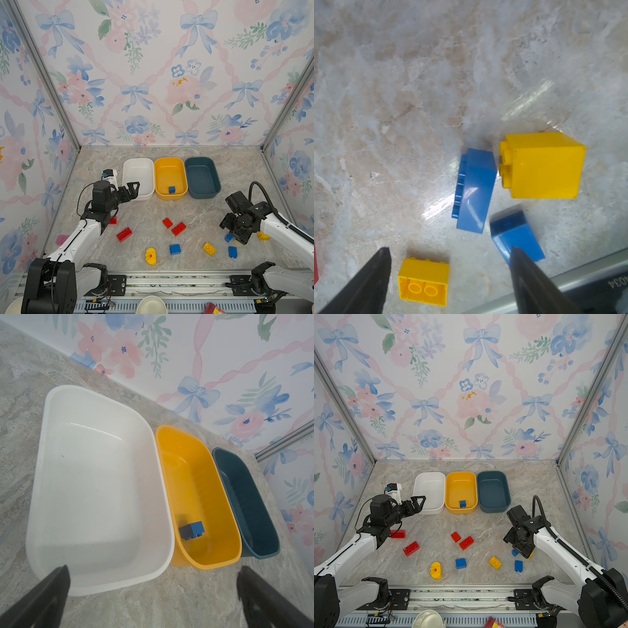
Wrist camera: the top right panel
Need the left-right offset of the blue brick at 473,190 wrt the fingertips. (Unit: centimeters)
Right 1.6 cm.
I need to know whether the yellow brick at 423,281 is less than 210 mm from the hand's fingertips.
Yes.
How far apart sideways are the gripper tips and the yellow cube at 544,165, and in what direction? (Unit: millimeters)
Right 56 mm.
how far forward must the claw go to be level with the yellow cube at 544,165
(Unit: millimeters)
About 28 mm.
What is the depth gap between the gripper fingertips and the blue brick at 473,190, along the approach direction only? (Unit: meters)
About 0.031 m.
